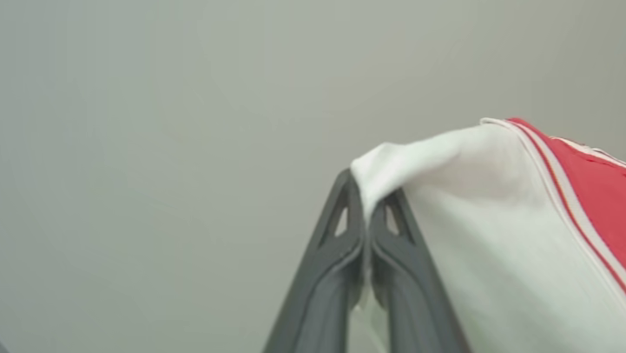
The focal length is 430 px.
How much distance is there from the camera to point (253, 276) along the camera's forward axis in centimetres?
56.0

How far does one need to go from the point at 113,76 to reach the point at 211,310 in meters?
0.309

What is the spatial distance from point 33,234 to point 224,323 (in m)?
0.248

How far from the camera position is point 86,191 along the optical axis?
1.646 ft

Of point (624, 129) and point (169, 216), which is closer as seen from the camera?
point (169, 216)

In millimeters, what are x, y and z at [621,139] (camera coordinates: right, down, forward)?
(462, -55, 590)

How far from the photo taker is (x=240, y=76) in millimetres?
489

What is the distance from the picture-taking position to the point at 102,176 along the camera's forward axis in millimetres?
500

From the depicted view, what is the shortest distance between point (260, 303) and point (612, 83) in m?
0.580

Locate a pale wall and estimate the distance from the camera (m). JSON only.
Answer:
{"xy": [228, 27], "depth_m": 0.473}

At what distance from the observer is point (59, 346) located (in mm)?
549

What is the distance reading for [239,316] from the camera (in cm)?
57.3

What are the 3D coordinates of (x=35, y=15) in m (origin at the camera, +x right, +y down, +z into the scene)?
(-0.286, -0.167, 0.446)

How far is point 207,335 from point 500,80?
0.510m

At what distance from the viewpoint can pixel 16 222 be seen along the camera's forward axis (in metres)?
0.500

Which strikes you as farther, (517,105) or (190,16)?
(517,105)

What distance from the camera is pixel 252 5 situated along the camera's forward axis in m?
0.470

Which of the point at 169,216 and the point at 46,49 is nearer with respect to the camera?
the point at 46,49
